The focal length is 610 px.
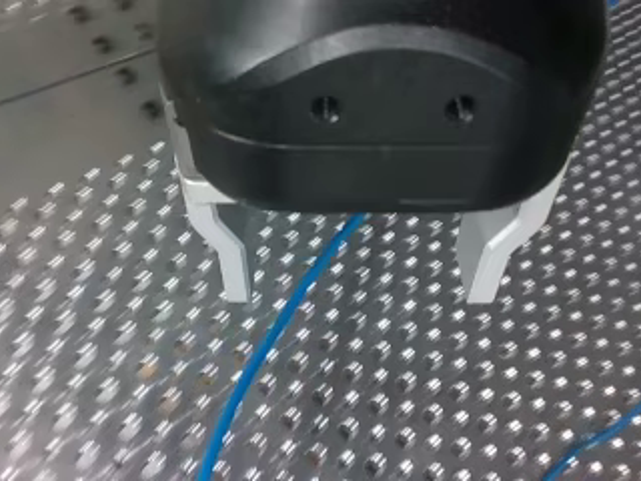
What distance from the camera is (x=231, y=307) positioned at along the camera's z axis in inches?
12.13

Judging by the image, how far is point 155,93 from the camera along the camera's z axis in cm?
37.4

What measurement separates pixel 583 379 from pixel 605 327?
0.04 meters

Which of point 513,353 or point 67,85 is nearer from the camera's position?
point 513,353

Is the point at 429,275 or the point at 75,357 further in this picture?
the point at 429,275

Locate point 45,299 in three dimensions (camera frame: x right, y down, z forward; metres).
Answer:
(-0.132, 0.028, 0.290)

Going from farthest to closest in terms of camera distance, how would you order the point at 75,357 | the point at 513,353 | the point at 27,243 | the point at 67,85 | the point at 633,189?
the point at 633,189 > the point at 67,85 > the point at 513,353 > the point at 27,243 > the point at 75,357

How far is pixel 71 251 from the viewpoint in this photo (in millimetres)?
307

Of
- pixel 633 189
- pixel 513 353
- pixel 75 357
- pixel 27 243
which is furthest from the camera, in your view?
pixel 633 189

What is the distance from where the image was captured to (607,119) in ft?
1.49

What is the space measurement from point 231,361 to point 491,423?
13.3 centimetres

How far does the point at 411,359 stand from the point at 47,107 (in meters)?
0.25

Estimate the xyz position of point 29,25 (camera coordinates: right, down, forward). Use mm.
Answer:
(-181, -134, 383)

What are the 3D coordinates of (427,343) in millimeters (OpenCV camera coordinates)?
(57, 55, 322)

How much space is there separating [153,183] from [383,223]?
0.13 meters

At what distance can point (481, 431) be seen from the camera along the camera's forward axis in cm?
30.2

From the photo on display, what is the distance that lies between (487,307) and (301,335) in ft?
0.36

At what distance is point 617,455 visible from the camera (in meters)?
0.31

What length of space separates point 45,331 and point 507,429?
9.04 inches

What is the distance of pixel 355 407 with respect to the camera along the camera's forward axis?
0.29 meters

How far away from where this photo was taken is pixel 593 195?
40.8cm

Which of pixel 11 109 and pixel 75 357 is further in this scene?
pixel 11 109

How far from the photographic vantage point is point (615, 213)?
1.332 feet
